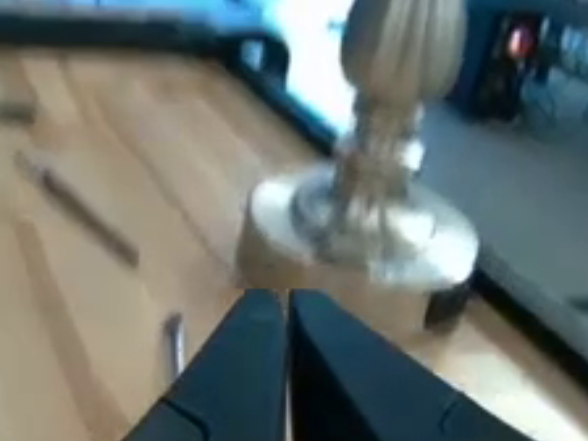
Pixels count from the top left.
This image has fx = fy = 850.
Need the camera-distance difference: the spot at <510, 164> minus the spot at <229, 347>. 3146 mm farther.
Find the distance between the spot at <185, 429> and the camera. Roughly 69 mm.
How much distance separates the camera from the spot at <164, 219>? Roughly 493 mm.
i need the depth for the spot at <326, 14> That's 4356 mm.
Looking at this photo, what's the depth of the spot at <544, 234>? 2699 mm.
So how far away from us is the spot at <203, 397> in this picture? 75 mm from the camera.
